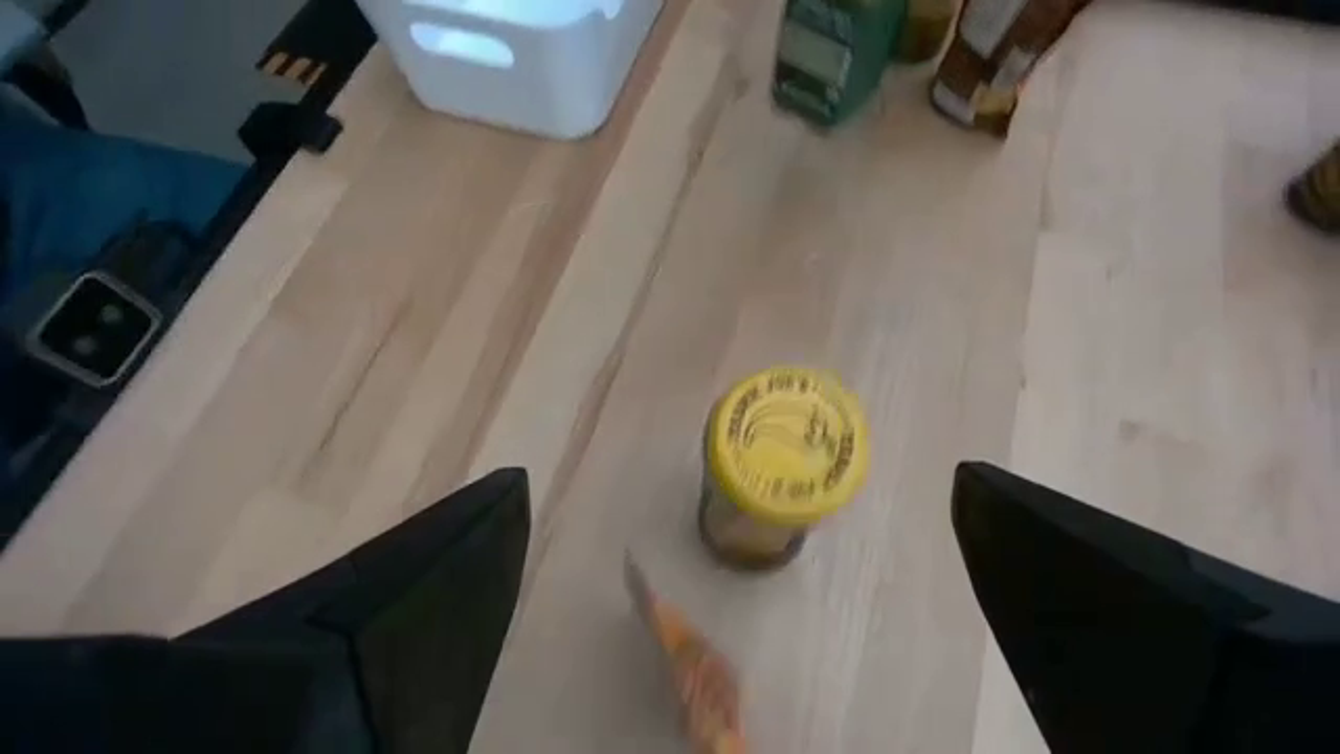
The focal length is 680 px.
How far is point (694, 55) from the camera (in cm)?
42.2
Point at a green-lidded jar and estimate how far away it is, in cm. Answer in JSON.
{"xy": [811, 55], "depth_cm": 29.7}
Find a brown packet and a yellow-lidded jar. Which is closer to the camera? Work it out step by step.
Brown packet: pixel (1008, 30), depth ≈ 33.8 cm
Yellow-lidded jar: pixel (784, 442), depth ≈ 20.2 cm
Compare the depths: 20.2 < 33.8
Closer to the camera: yellow-lidded jar
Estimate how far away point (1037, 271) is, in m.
0.351
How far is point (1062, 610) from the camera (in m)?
0.079
